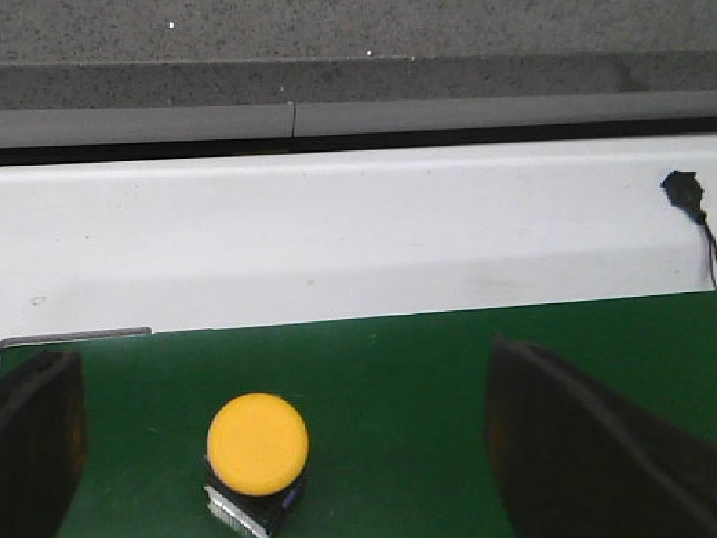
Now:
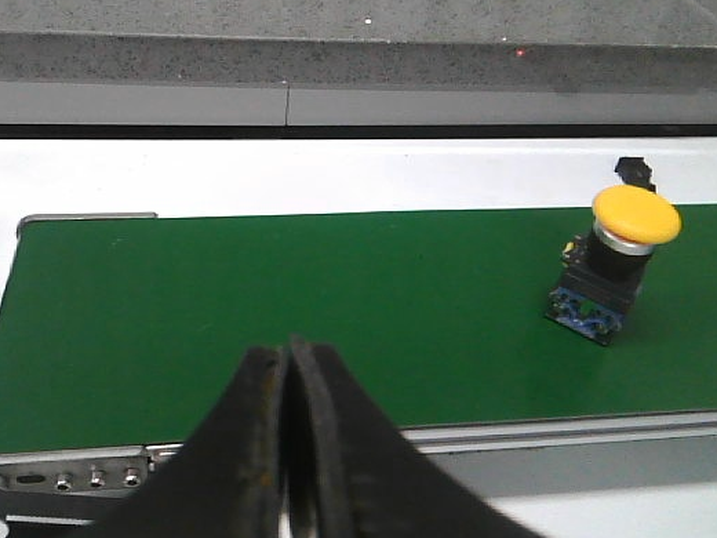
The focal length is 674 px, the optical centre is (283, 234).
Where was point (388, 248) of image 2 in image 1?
[408, 369]
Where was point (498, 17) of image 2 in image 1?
[543, 10]
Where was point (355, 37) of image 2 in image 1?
[372, 54]
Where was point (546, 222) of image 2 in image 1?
[588, 321]
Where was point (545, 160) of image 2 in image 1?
[585, 174]
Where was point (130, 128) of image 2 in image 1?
[117, 148]
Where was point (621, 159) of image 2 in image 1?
[670, 175]
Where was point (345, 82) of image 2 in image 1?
[360, 99]
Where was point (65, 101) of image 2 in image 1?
[41, 127]
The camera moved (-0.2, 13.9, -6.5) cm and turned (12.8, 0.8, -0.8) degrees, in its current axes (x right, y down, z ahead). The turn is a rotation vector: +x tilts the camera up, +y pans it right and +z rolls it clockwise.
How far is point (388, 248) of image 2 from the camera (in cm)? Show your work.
Same point in image 1: (408, 369)
Lens distortion: small
Corrected for the turn = (408, 369) rotated by (-12.8, -0.8, 0.8) degrees = (404, 537)
Disparity in y = 537 - 248 = 289 px
Pixels from centre = 537 - 234 = 303 px
Depth = (focal length × move down - pixels from centre × move ahead) / disparity = (674 × 13.9 - 303 × (-6.5)) / 289 = (9368.6 - (-1969.5)) / 289 = 11338.1 / 289 = 39.2 cm
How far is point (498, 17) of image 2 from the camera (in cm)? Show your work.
Same point in image 1: (543, 10)
Lens distortion: small
Corrected for the turn = (543, 10) rotated by (-12.8, -0.8, 0.8) degrees = (523, 172)
Disparity in y = 172 - 17 = 155 px
Pixels from centre = 172 - 234 = -62 px
Depth = (focal length × move down - pixels from centre × move ahead) / disparity = (674 × 13.9 - (-62) × (-6.5)) / 155 = (9368.6 - 403) / 155 = 8965.6 / 155 = 57.8 cm
